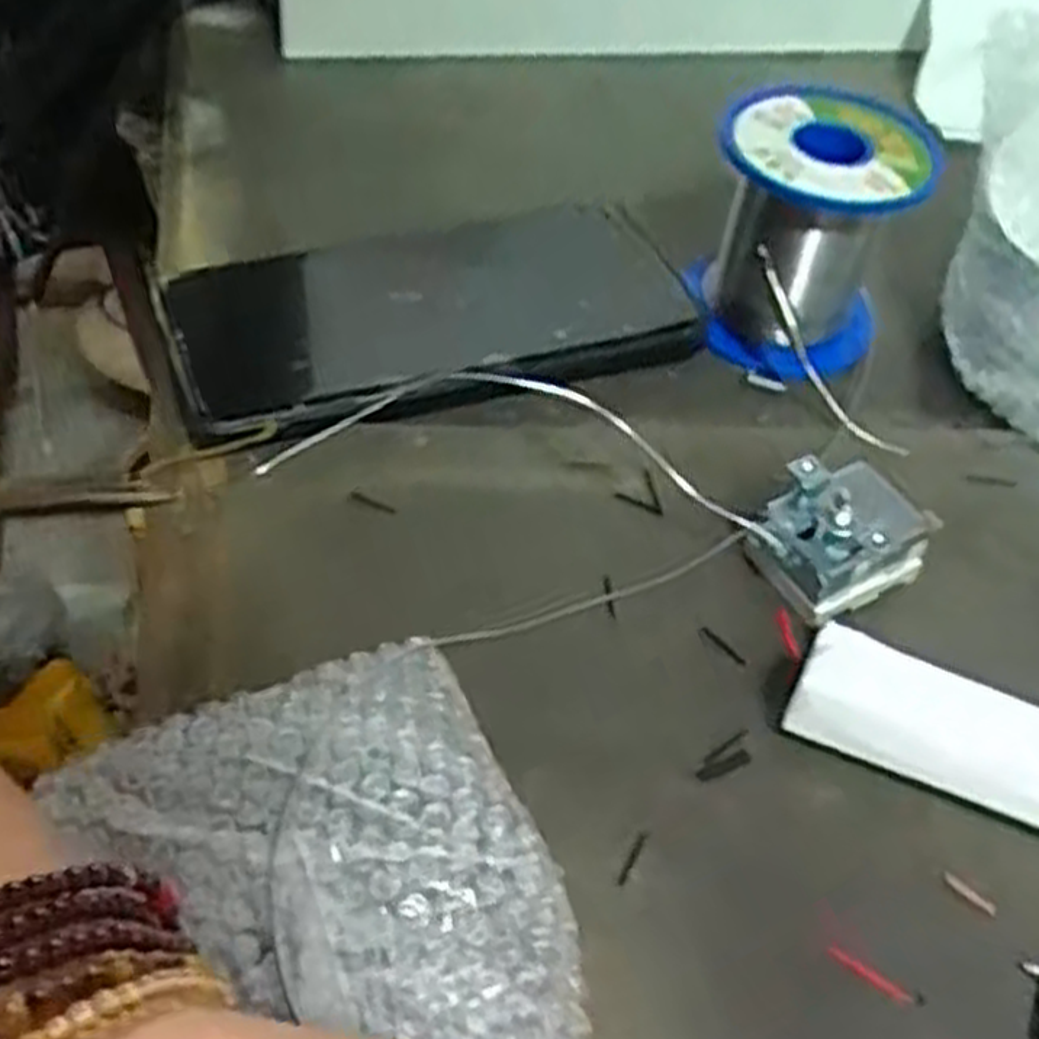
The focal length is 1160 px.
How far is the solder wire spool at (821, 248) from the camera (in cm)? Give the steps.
Opposite edges: (859, 92), (744, 369)
Physical span ≈ 9.6 cm
Span in pixels = √((859 − 744)² + (369 − 92)²) = 300 px
Depth = focal length × physical span / span in pixels = 1160 × 9.6 / 300 = 37.1 cm
